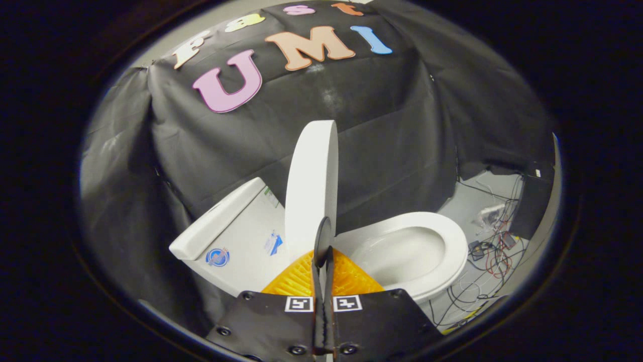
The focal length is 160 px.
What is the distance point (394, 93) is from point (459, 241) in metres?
0.772

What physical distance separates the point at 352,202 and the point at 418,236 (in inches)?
15.35

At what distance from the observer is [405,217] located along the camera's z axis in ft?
1.428

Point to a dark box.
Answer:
[535, 201]

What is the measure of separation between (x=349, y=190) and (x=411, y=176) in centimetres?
35.5

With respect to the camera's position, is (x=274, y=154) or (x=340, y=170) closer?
(x=274, y=154)

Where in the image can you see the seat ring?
(449,241)

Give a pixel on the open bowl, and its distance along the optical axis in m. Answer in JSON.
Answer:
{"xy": [402, 254], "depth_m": 0.375}

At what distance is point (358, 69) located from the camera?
0.548 meters

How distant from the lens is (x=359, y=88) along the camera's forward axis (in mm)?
593

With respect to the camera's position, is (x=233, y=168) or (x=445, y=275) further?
(x=233, y=168)

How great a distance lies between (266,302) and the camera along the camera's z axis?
0.058 metres

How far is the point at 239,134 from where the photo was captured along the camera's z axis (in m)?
0.560

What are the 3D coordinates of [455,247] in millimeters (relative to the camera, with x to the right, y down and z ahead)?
(296, 156, 261)

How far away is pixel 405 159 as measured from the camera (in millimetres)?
748

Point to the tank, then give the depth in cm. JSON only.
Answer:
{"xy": [221, 229], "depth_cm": 26.0}

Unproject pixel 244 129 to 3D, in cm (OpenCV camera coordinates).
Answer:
(-31.8, -26.4, 55.9)

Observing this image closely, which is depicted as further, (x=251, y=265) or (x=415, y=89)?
(x=415, y=89)

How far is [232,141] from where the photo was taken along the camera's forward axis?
1.836ft

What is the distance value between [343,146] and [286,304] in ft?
2.191

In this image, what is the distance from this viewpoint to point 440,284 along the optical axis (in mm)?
216
